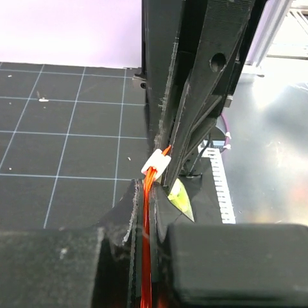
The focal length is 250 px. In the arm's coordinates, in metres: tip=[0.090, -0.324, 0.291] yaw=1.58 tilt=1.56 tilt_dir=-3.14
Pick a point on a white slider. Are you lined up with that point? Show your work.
White slider: pixel (155, 163)
Where the gripper would land if it went straight down: (145, 186)
Offset right in the picture ≈ 0.005 m
Offset up in the picture ≈ 0.004 m
Picture right, in the arm's axes = (cos(yaw), sin(yaw)) = (cos(1.58), sin(1.58)) = (-0.009, 1.000)
Picture up, in the arm's axes = (-sin(yaw), cos(yaw)) = (-1.000, -0.009)
Move = offset right × picture right + offset up × picture up = 0.005 × (-0.009, 1.000) + 0.004 × (-1.000, -0.009) = (-0.004, 0.005) m
New position = tip + move = (0.090, -0.324) + (-0.004, 0.005) = (0.086, -0.319) m
Distance to move = √((-0.004)² + 0.005²) = 0.006 m
Lined up (within 0.02 m)? 0.006 < 0.02, so yes
